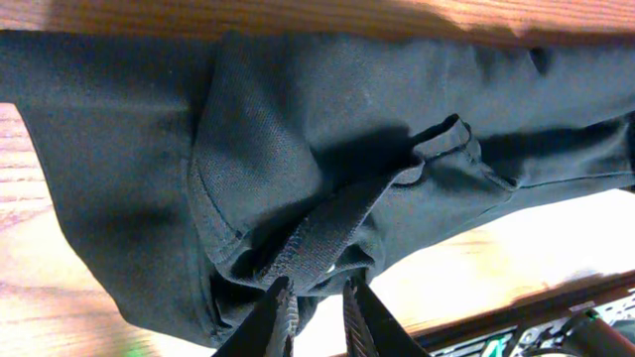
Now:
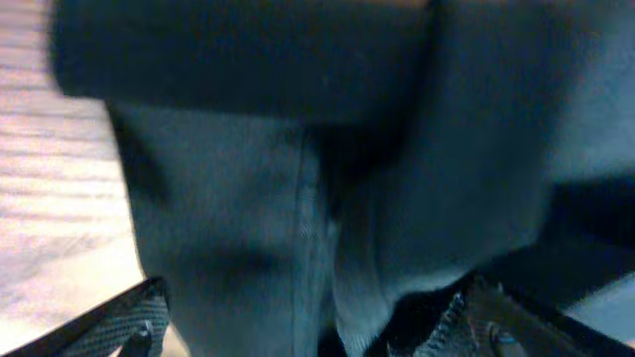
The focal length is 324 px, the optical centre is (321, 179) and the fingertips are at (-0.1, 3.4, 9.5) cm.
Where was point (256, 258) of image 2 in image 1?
[153, 213]
